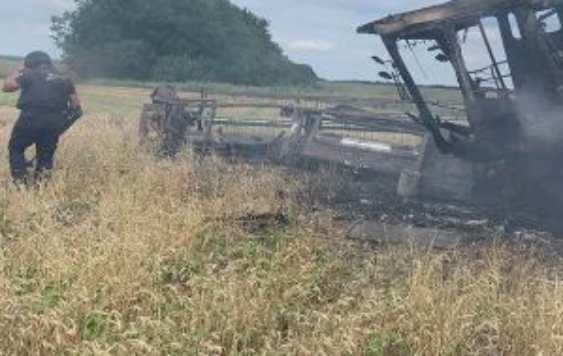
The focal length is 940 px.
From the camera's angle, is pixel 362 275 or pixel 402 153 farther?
pixel 402 153

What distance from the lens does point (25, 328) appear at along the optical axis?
14.9ft

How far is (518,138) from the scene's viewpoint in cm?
1103

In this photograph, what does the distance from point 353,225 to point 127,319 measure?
15.5 feet

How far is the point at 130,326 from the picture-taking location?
4657 mm

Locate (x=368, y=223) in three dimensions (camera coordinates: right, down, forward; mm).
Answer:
(913, 473, 9849)

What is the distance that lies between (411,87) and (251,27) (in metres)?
60.2

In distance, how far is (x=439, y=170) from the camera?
1269cm

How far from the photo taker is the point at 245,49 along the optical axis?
65.2 m

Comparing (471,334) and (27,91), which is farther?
(27,91)

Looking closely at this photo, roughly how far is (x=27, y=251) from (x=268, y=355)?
7.28 ft

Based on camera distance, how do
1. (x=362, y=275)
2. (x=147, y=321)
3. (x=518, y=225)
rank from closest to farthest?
1. (x=147, y=321)
2. (x=362, y=275)
3. (x=518, y=225)

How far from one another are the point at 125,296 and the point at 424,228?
492cm

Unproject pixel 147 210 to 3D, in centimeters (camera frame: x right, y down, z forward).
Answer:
(-116, 28, 821)

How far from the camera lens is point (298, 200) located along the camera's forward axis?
443 inches

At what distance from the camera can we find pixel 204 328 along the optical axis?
483 cm

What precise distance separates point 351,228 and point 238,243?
1.97 m

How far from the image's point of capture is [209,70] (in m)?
59.8

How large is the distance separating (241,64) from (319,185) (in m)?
51.5

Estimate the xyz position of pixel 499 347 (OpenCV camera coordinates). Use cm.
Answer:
(122, 95, 524)

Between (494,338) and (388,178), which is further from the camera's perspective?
(388,178)

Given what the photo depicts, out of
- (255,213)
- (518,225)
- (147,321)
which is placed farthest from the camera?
(518,225)

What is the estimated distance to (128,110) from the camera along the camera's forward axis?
1272 inches
